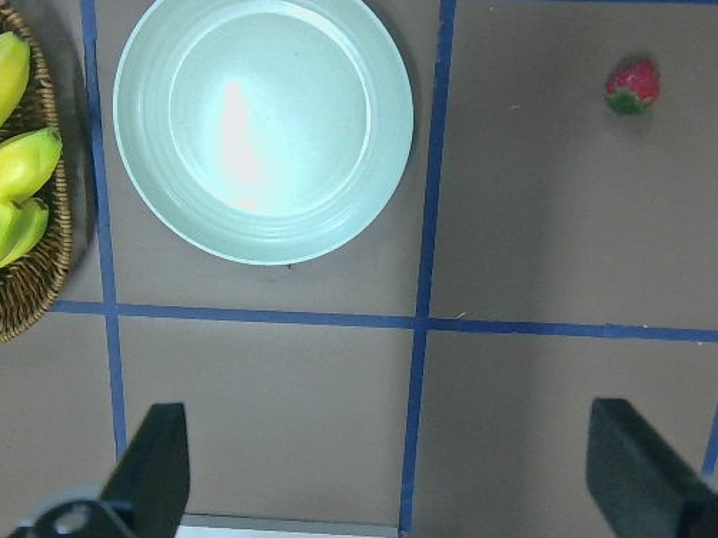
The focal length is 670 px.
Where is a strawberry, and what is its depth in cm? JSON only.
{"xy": [631, 95], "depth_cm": 41.8}
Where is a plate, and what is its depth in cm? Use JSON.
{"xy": [262, 102], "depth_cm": 45.1}
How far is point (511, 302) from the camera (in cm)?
49.7
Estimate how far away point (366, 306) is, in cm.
50.4
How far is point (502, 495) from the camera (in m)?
0.55
